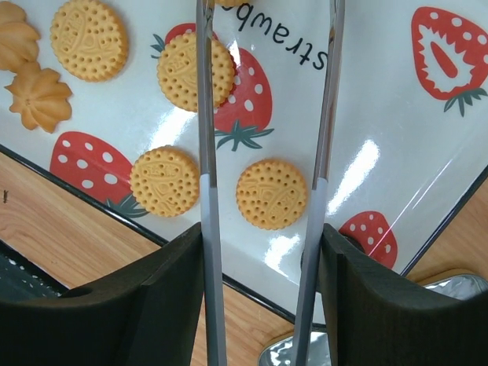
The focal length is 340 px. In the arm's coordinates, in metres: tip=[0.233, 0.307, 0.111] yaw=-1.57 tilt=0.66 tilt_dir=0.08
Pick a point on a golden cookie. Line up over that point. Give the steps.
Golden cookie: at (271, 188)
Spot straight below the gripper: (275, 192)
Offset right in the picture ~ -0.002 m
Offset up in the picture ~ 0.002 m
Picture right, in the arm's axes = (cos(yaw), sin(yaw)) = (cos(-1.57), sin(-1.57)) = (0.001, -1.000)
Picture up, in the arm's axes = (-sin(yaw), cos(yaw)) = (1.000, 0.001)
Move = offset right * picture right + offset up * picture up = -0.002 * (0.001, -1.000) + 0.002 * (1.000, 0.001) = (0.002, 0.002) m
New position = tip + move = (0.233, 0.307) + (0.002, 0.002) = (0.235, 0.309) m
Length of the move = sqrt(0.002**2 + 0.002**2) = 0.003 m
Lined up before the move (within 0.02 m)? 0.003 < 0.02, so yes
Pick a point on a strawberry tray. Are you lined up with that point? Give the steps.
Strawberry tray: at (459, 67)
Spot straight below the gripper: (275, 192)
Offset right in the picture ~ 0.114 m
Offset up in the picture ~ 0.080 m
Picture right, in the arm's axes = (cos(yaw), sin(yaw)) = (cos(-1.57), sin(-1.57)) = (0.001, -1.000)
Picture up, in the arm's axes = (-sin(yaw), cos(yaw)) = (1.000, 0.001)
Move = offset right * picture right + offset up * picture up = 0.114 * (0.001, -1.000) + 0.080 * (1.000, 0.001) = (0.080, -0.114) m
New position = tip + move = (0.233, 0.307) + (0.080, -0.114) = (0.313, 0.193) m
Length of the move = sqrt(0.080**2 + (-0.114)**2) = 0.139 m
Lined up (within 0.02 m)? 0.139 >= 0.02, so no
